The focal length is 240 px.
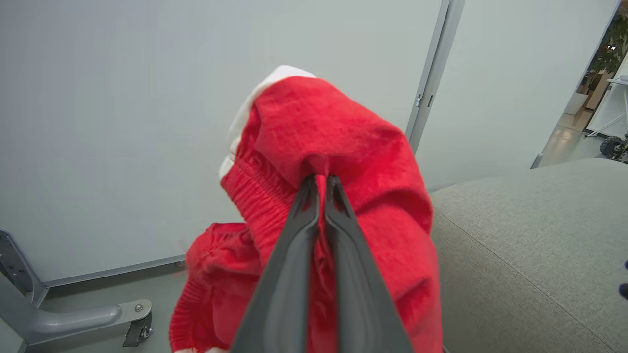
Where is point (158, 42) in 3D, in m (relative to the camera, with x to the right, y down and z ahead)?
(-0.262, -0.208, 0.387)

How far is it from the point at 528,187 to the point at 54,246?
1.046m

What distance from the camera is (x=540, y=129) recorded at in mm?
1139

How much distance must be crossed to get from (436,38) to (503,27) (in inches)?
10.78

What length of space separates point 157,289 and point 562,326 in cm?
79.6

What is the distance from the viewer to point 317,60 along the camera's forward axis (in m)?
0.521

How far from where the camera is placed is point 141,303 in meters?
0.489

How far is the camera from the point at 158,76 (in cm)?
41.1

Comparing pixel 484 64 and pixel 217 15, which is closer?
pixel 217 15

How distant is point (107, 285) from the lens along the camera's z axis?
0.581 m

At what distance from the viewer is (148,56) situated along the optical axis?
0.391 metres

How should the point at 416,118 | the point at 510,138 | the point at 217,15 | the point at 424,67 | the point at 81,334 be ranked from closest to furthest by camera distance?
the point at 217,15
the point at 81,334
the point at 424,67
the point at 416,118
the point at 510,138

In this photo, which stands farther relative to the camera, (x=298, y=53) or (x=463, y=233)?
(x=298, y=53)

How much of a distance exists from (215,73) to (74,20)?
0.689 feet

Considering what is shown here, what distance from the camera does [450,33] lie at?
0.647 meters

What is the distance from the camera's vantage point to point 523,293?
345 millimetres

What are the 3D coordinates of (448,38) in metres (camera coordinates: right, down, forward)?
(0.362, -0.355, 0.653)

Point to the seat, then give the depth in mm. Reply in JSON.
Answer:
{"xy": [530, 235], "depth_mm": 403}
